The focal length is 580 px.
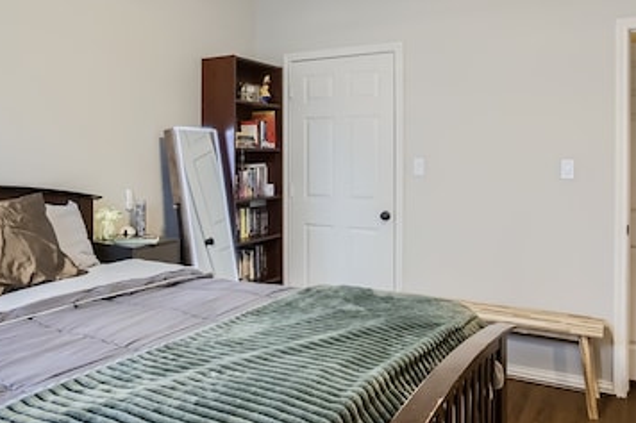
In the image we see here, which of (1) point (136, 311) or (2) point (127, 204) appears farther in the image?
(2) point (127, 204)

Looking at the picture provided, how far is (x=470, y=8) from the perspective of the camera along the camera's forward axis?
3.66 meters

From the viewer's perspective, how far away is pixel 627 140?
3.35 meters

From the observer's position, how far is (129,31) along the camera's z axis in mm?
3325

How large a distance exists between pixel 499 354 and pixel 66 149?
2.32 metres

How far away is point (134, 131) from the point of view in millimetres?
3429

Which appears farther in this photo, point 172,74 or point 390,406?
point 172,74

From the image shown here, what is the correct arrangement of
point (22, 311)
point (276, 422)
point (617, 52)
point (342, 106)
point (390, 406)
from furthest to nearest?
1. point (342, 106)
2. point (617, 52)
3. point (22, 311)
4. point (390, 406)
5. point (276, 422)

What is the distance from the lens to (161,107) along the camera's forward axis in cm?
362

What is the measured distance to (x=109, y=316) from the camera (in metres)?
1.86

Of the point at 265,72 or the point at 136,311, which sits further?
the point at 265,72

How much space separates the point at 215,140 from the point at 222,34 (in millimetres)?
856

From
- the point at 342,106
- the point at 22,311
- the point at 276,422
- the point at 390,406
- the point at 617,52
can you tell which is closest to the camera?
the point at 276,422

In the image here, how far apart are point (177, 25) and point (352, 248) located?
6.43 feet

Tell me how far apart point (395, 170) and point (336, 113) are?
61 centimetres

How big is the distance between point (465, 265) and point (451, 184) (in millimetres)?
519

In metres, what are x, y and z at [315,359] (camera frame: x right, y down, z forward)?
(-0.01, 0.36, 1.47)

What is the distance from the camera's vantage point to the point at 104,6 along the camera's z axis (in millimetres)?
3140

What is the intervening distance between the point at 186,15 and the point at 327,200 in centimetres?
164

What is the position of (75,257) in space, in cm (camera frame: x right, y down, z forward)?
(-109, 21, 259)

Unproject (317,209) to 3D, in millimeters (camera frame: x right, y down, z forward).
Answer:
(-14, -23, 4332)

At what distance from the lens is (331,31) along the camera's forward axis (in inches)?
163

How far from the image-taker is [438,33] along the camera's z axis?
377 centimetres
